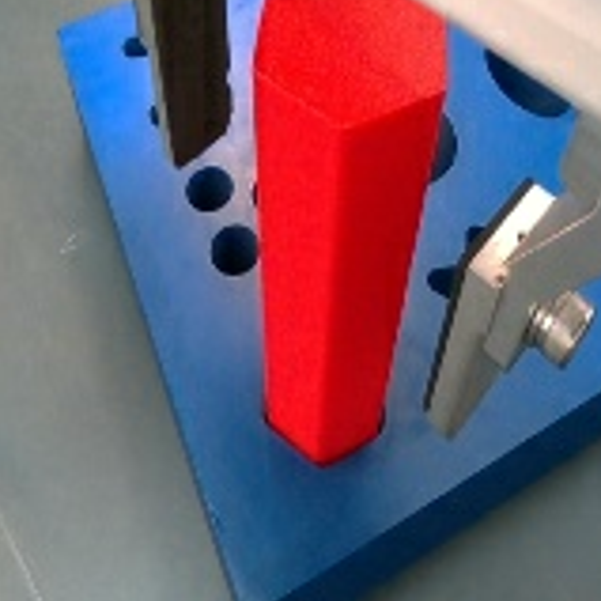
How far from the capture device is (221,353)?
20.1cm

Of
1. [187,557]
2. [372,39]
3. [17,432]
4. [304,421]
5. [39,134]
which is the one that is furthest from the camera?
[39,134]

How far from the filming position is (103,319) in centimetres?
26.8

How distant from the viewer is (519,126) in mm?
256

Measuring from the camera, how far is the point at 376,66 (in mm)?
121

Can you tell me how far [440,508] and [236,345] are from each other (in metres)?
0.079

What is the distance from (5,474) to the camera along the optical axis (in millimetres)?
232

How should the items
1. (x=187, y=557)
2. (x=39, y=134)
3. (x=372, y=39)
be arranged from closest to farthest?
(x=372, y=39)
(x=187, y=557)
(x=39, y=134)

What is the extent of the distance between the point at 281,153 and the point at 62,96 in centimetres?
25.4

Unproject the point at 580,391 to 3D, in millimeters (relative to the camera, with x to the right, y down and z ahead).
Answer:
(95, 23, 200)

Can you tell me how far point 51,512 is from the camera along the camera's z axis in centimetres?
22.5

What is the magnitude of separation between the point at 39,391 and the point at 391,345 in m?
0.163

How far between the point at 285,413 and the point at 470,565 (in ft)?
0.303

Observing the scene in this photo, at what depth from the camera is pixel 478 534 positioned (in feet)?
0.736

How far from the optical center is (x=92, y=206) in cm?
29.9

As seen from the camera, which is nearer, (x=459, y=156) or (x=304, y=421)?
(x=304, y=421)

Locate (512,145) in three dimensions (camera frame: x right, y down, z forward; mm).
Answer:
(88, -48, 252)

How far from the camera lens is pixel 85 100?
0.849ft

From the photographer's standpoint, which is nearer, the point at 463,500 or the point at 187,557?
the point at 463,500

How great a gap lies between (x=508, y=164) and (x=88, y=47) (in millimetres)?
191

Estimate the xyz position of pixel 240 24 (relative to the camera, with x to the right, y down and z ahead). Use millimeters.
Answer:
(-29, -97, 284)

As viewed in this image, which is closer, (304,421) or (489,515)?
(304,421)
